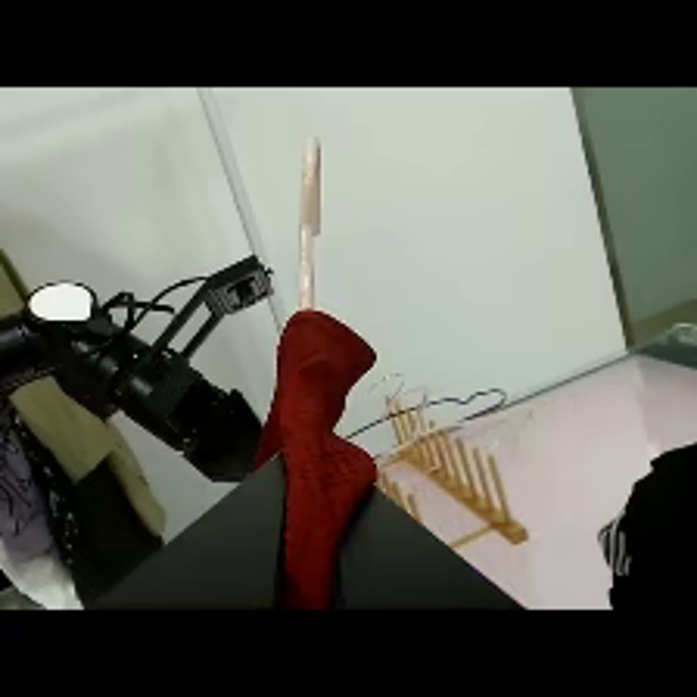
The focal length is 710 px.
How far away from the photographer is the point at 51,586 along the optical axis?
1.029 meters

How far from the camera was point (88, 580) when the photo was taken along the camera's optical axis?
1062 mm

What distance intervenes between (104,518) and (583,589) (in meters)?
0.692

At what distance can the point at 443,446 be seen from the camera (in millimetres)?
1124

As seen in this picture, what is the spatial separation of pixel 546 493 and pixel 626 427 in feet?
0.671

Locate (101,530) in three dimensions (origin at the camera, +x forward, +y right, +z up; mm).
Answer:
(1085, -306, -224)

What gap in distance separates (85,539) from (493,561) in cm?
59.8

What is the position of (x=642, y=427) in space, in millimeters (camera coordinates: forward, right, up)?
(1027, 488, -64)

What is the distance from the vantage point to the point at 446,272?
4.239ft

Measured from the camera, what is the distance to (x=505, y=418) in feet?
4.016

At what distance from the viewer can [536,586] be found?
75.3 cm

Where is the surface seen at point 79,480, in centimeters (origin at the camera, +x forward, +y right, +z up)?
(106.9, -33.4, -14.6)

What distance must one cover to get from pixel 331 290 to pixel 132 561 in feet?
1.852

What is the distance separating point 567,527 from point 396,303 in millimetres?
565

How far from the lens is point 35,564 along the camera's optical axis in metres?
1.023

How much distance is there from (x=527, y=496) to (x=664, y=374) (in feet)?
1.371

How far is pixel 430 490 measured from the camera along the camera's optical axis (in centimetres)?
105.5

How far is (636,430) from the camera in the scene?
40.16 inches
